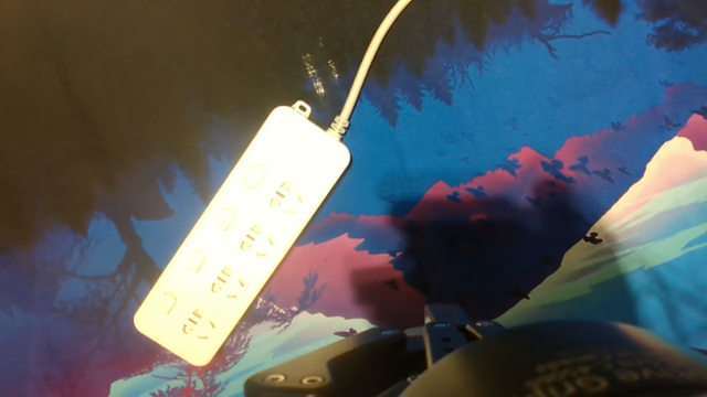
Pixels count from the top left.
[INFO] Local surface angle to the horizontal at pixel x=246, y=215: 2 deg
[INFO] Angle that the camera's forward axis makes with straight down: 9 deg
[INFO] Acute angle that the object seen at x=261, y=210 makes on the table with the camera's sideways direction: 55 deg
